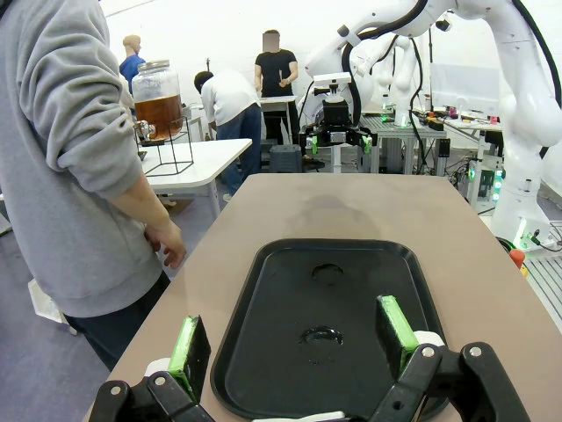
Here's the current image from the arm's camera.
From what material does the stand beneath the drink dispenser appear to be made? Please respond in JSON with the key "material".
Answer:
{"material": "metal"}
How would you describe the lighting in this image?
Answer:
Bright indoor lighting
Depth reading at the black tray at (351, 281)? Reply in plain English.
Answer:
In this image, the depth of the black tray at (351, 281) is roughly 46.7cm.
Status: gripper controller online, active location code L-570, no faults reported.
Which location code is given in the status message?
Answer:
L-570
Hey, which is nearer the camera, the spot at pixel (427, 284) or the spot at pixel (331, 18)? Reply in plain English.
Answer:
Of the spot at pixel (427, 284) and the spot at pixel (331, 18), the shallower in depth is the spot at pixel (427, 284).
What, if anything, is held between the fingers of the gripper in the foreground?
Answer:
Nothing is held
